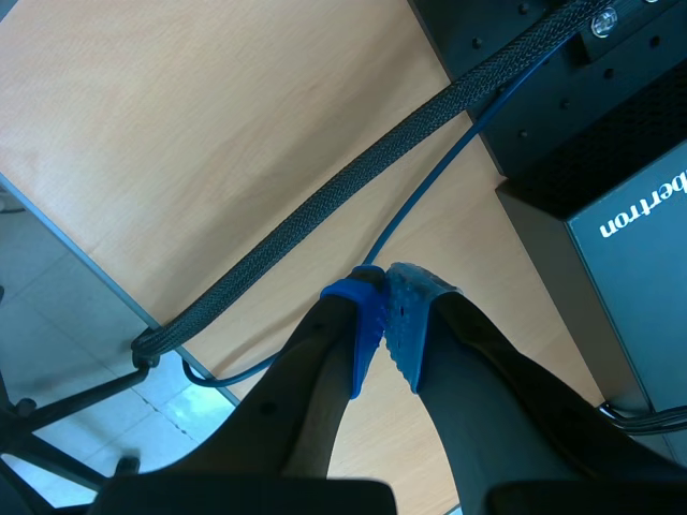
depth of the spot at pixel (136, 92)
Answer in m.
0.225m
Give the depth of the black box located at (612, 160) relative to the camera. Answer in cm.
21.4cm
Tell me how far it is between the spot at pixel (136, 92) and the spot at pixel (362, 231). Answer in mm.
148mm
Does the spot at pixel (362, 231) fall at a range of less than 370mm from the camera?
yes
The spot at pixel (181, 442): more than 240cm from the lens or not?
no
